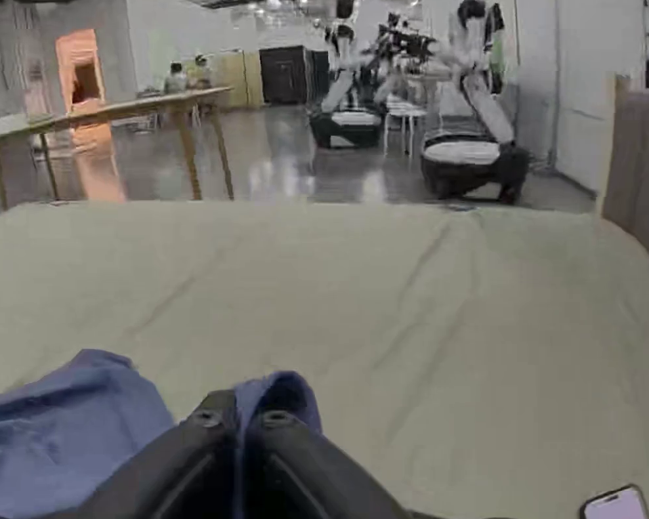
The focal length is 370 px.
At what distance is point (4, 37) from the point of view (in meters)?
4.621

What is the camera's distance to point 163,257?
28.16 inches

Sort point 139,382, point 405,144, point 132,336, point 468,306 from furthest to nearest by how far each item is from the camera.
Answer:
point 405,144 > point 468,306 > point 132,336 > point 139,382

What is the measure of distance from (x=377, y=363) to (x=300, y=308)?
15.9cm

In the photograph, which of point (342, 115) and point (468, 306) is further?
point (342, 115)

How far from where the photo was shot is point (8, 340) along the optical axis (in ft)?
1.434

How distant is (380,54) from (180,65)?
168.84 inches

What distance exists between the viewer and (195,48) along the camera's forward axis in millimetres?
6928

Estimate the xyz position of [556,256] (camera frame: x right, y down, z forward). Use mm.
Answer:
(486, -1, 691)

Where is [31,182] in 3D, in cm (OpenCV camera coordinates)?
(-229.0, -60.1, 225.7)

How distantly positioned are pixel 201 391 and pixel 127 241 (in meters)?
0.537

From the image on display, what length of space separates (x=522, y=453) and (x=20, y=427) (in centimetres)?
55.2

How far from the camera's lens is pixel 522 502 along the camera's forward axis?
0.917 feet

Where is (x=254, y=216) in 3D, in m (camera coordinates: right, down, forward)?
(-0.174, -0.107, 0.919)

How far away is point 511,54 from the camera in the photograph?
3316 mm

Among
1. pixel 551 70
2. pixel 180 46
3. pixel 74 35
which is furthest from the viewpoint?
pixel 180 46

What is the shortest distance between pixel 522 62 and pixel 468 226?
3.392 m

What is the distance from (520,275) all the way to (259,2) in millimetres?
8416

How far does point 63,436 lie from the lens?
307 mm

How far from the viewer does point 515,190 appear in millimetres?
2204

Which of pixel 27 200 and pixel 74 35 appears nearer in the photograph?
pixel 27 200

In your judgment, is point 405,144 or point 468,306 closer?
point 468,306

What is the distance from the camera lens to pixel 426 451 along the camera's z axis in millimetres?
343
